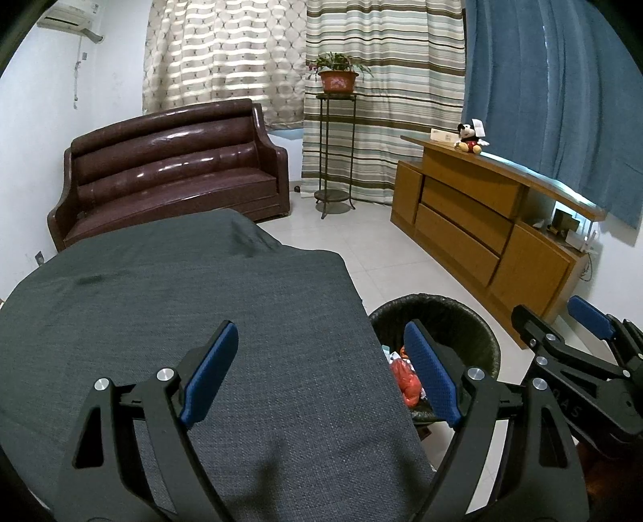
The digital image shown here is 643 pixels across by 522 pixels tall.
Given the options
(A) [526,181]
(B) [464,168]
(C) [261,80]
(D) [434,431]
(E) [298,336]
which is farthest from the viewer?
(C) [261,80]

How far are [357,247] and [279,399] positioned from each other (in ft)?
4.58

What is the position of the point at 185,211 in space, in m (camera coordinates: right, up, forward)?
(-0.917, 0.324, 1.456)

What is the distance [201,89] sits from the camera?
1.61 meters

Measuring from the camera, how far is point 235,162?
1849 millimetres

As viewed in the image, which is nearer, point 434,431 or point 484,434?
point 484,434

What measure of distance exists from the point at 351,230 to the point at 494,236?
99.0cm

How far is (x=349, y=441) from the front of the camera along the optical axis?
147mm

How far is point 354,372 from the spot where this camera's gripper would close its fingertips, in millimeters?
100

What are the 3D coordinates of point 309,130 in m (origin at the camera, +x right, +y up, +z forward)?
(-0.115, 1.159, 2.013)

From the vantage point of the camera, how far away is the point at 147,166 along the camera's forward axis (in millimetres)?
1544

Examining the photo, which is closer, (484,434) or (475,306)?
(484,434)

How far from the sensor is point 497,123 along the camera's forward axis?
3.656 ft

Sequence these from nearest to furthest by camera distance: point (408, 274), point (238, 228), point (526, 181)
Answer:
point (238, 228)
point (526, 181)
point (408, 274)

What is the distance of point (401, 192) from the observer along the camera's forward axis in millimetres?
1605

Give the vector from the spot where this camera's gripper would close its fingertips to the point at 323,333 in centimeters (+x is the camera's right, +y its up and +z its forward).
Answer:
(0.1, -3.9, 11.0)

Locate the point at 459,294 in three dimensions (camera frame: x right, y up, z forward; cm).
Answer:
(71.8, -18.1, 115.2)

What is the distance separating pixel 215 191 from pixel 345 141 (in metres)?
1.10

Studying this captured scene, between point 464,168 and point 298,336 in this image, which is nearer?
point 298,336

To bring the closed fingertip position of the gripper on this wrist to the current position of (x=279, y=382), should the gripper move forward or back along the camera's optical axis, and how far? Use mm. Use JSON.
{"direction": "forward", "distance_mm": 62}

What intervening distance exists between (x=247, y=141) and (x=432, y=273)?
5.941 ft

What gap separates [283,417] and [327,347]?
3.20 inches

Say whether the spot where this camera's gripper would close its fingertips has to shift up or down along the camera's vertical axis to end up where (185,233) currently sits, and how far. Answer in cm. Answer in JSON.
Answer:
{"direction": "up", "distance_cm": 9.0}

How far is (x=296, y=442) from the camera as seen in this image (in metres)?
0.15

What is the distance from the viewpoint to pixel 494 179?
82.8cm

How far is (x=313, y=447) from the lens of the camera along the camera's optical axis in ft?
0.47

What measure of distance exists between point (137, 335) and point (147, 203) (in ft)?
5.10
